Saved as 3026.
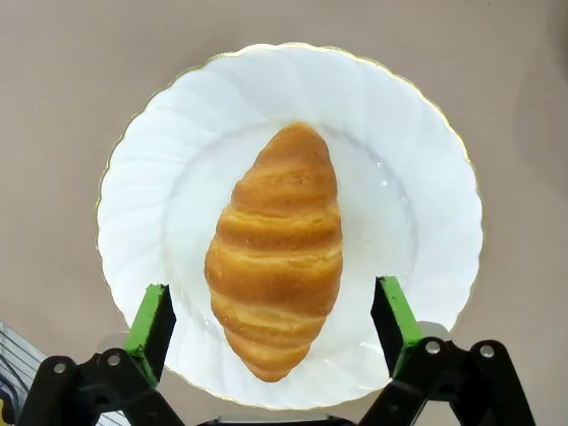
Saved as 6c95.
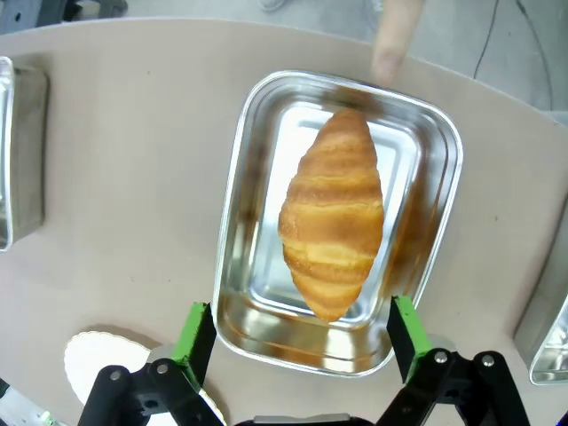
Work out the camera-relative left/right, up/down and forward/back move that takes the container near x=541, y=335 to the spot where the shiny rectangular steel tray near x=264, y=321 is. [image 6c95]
22.9 cm to the left, 1.7 cm up and 4.7 cm forward
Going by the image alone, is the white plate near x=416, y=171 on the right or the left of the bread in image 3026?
right
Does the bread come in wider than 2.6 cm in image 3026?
yes
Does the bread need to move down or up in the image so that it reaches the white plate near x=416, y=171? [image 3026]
up
